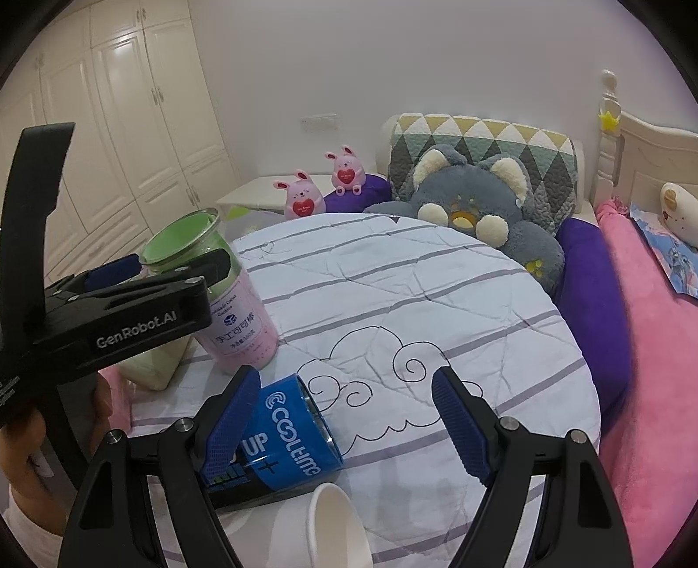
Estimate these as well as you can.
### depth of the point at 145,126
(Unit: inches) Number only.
45.3

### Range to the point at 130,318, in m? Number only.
0.077

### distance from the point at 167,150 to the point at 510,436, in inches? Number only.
80.5

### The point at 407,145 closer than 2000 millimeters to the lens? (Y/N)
Y

